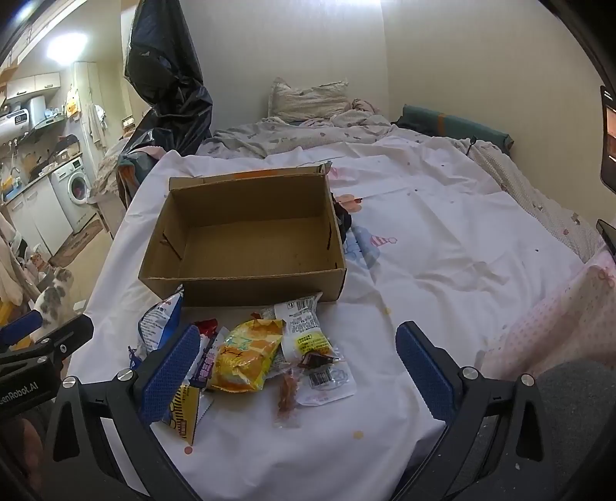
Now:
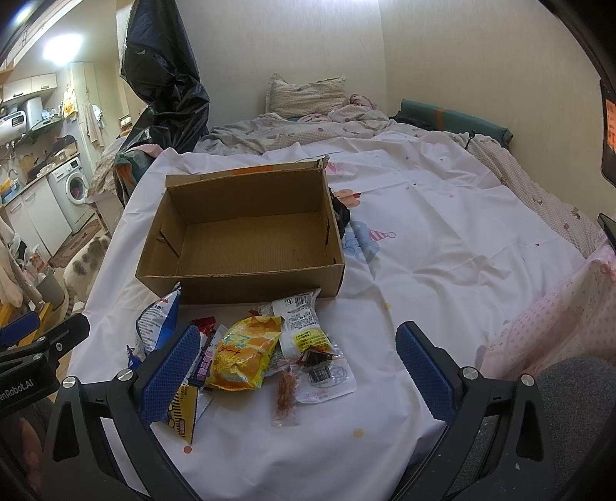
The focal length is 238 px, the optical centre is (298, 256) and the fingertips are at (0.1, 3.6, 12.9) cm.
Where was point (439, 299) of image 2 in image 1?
[439, 304]
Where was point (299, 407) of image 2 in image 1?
[300, 409]
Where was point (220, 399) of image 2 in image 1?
[221, 400]
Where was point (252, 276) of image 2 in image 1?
[255, 279]
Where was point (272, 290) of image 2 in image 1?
[274, 293]
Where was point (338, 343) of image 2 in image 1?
[339, 347]
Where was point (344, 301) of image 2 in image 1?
[345, 305]
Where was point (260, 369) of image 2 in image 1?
[261, 371]
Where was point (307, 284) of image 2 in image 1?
[308, 288]
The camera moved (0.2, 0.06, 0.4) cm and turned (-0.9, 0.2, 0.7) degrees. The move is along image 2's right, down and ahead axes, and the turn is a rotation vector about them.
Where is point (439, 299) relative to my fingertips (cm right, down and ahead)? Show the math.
Match in image 1: (439, 304)
Lens distortion: too large to triangulate
Depth ~ 29.4 cm
Right of the camera ~ 20.3 cm
Down from the camera ~ 6.2 cm
Offset = (right, down, depth) - fingertips = (20.3, 6.2, 29.4) - (0.1, 3.6, 12.9) = (20.2, 2.6, 16.5) cm
Would the fingertips close on that exact spot? no
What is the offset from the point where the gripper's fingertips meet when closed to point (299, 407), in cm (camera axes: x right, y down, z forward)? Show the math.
Match in image 1: (300, 409)
Lens distortion: too large to triangulate
Depth ~ 21.5 cm
Right of the camera ~ 0.1 cm
Down from the camera ~ 15.9 cm
Offset = (right, down, depth) - fingertips = (0.1, 15.9, 21.5) - (0.1, 3.6, 12.9) = (0.0, 12.3, 8.6) cm
Would the fingertips close on that exact spot? no
